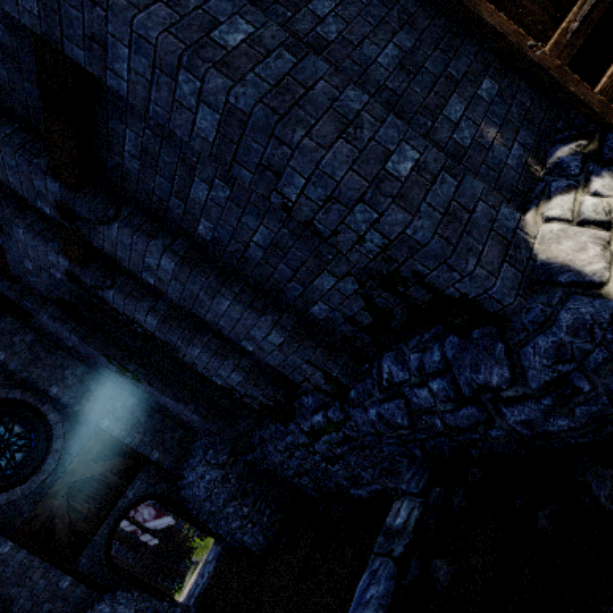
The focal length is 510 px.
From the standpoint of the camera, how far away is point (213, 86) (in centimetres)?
332

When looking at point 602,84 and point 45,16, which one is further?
point 602,84

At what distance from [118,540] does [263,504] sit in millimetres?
23268

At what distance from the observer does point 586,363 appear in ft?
10.9

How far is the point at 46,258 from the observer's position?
786cm

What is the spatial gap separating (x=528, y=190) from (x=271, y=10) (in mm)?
2727

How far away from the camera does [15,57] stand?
4728 millimetres

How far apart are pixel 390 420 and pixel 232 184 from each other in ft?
9.62

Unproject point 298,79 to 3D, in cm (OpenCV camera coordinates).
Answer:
(-5, -162, 350)

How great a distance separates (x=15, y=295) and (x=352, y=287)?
856 cm

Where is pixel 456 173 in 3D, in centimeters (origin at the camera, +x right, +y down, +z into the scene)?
(116, -103, 373)

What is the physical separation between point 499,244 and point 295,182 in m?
1.58

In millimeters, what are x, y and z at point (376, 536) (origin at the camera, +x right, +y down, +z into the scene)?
(988, 3105, 7162)

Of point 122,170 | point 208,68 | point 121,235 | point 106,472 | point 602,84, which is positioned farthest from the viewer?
point 106,472

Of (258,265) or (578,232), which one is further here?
(258,265)

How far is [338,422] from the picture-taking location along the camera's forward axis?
6.79m

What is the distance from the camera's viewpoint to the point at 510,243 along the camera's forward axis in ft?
12.1

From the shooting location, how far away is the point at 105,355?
1095 centimetres

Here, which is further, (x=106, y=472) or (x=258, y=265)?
(x=106, y=472)

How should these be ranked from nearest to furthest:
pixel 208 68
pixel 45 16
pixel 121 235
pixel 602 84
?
pixel 208 68, pixel 45 16, pixel 602 84, pixel 121 235

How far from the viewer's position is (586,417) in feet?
11.4

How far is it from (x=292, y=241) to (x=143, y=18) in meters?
2.21

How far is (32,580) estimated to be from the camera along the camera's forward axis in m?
12.1
